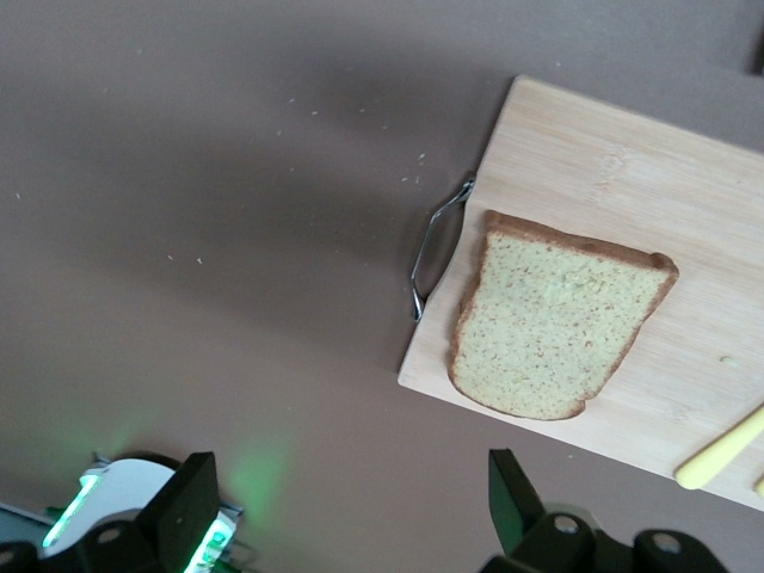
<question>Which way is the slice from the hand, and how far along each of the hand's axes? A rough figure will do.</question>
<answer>Right 12 cm / up 3 cm / forward 13 cm</answer>
